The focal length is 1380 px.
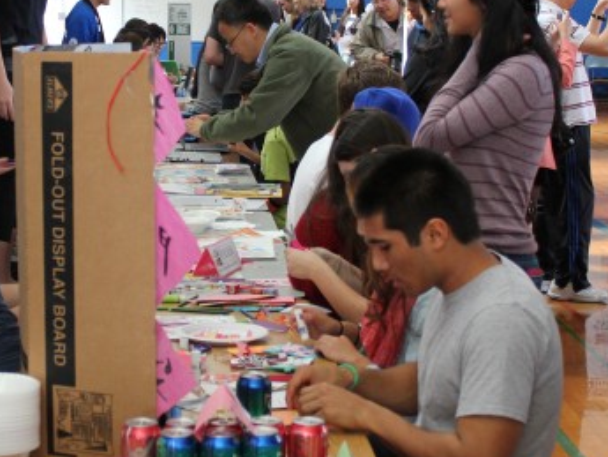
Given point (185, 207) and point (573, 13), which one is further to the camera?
point (573, 13)

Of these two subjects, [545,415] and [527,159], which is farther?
[527,159]

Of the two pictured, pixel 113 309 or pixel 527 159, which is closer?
pixel 113 309

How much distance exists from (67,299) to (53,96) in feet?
1.15

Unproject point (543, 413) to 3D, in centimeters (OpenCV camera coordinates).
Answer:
(45, 35, 263)

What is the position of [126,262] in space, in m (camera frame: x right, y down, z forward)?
(-0.31, 0.06, 2.36)

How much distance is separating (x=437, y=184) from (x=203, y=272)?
62.7 inches

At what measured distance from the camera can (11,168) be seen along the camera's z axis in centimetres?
479

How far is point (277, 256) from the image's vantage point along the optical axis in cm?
440

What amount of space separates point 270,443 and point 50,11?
1482 cm

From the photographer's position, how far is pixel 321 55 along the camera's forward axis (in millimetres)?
6203

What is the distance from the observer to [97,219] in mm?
2345

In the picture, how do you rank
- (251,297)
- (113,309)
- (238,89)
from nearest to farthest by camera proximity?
(113,309) < (251,297) < (238,89)

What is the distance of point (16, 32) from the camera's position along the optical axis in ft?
17.3

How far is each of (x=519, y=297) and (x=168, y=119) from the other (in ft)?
2.39

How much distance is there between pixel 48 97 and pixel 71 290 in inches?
13.2

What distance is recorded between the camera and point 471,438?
247cm

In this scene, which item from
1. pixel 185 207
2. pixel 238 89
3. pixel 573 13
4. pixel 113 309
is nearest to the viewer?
pixel 113 309

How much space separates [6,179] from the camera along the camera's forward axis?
16.5 ft

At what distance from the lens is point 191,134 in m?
8.01

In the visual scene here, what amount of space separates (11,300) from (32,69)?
184 centimetres

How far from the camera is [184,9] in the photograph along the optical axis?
1639 centimetres

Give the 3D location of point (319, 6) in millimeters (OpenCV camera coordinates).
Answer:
(150, -2137, 13270)
